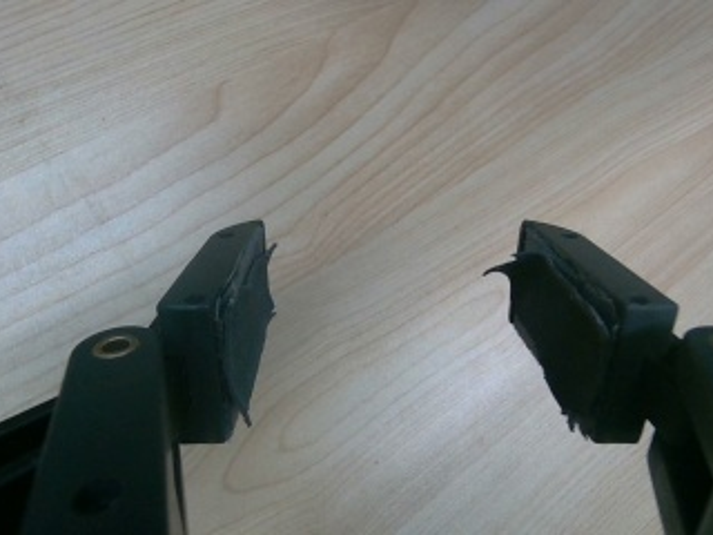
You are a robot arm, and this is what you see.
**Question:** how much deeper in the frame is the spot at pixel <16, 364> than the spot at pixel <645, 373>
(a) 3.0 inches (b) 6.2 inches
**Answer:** a

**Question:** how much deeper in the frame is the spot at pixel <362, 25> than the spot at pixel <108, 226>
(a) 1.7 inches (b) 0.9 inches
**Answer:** a

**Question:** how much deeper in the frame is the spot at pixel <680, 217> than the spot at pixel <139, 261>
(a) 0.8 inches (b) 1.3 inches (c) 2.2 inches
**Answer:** c

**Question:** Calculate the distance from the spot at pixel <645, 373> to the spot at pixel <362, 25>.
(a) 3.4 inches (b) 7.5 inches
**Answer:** b

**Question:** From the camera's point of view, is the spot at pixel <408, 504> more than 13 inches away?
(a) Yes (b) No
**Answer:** b

